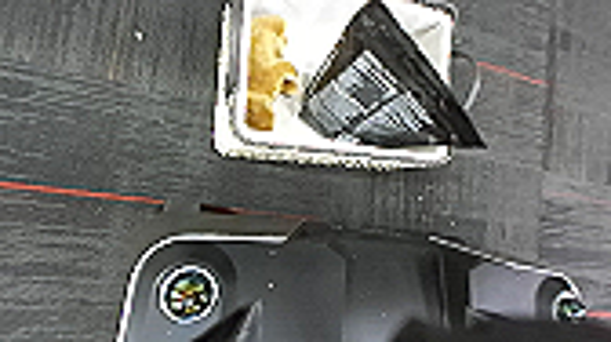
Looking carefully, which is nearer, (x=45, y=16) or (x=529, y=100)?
(x=45, y=16)

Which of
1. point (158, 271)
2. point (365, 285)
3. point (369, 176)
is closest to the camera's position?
point (158, 271)

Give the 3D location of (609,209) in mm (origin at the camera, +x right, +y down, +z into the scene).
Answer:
(945, 89, 994)

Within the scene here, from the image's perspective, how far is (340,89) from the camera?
519 millimetres

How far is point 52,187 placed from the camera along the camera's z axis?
0.517m

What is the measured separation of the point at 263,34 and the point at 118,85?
0.264 metres

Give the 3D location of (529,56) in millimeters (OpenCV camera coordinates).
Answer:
(640, -348, 910)

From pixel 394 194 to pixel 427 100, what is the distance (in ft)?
1.045

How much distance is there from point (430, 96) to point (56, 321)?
659mm

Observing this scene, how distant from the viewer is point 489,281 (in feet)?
1.505

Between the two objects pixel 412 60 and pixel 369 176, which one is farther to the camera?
pixel 369 176

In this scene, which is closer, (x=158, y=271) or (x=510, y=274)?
(x=158, y=271)

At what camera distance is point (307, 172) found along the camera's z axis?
668 millimetres

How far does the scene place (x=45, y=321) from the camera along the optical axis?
0.504m

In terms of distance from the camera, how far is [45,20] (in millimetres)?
523

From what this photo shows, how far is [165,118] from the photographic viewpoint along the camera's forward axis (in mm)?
580

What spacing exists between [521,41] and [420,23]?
19.54 inches

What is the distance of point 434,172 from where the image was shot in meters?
0.779

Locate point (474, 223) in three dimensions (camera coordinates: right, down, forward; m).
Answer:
(0.433, 0.109, 0.812)

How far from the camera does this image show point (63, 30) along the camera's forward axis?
0.532 meters

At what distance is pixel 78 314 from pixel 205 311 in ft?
1.125

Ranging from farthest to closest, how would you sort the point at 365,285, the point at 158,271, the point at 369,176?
the point at 369,176, the point at 365,285, the point at 158,271

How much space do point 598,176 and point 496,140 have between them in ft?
1.394
